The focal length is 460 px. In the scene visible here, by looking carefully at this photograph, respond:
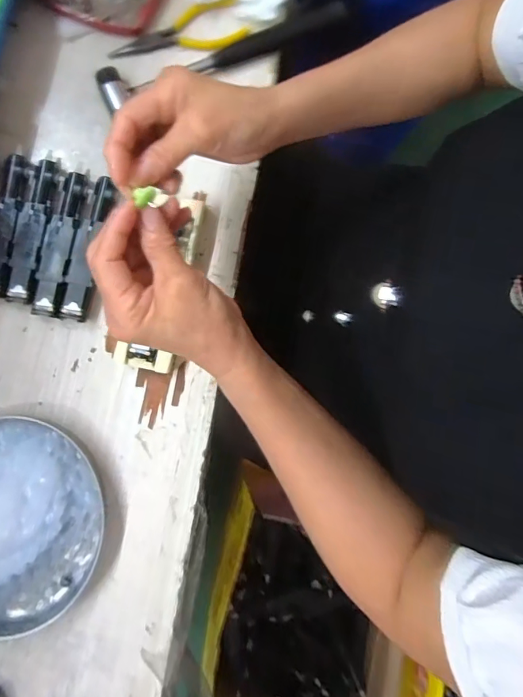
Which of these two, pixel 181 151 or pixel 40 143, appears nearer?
pixel 181 151

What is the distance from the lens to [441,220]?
0.47 m

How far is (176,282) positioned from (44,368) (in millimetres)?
193

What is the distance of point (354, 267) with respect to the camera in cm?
48.5

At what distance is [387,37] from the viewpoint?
292 mm

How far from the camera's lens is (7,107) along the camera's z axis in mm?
357

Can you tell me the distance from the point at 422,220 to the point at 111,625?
44.0 cm

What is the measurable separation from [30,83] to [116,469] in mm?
347

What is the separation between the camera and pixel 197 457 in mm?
394

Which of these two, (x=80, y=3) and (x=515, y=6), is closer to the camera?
(x=515, y=6)

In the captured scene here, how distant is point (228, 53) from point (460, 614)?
407 mm

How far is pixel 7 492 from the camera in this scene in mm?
362

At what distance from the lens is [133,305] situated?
0.811 ft

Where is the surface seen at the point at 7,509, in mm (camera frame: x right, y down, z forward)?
(-188, 106, 363)

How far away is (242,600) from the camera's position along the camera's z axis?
81.0cm

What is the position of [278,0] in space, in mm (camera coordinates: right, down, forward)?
(17, -317, 346)

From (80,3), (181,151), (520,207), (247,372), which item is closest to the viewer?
(181,151)

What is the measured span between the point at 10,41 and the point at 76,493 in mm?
404

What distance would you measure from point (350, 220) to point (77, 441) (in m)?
0.34

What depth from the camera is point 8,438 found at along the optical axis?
1.196 feet

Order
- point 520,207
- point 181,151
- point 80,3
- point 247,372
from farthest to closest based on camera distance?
point 520,207 > point 80,3 > point 247,372 > point 181,151

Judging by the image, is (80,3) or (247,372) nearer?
(247,372)

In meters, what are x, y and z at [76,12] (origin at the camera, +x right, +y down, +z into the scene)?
(-0.173, -0.314, 0.343)
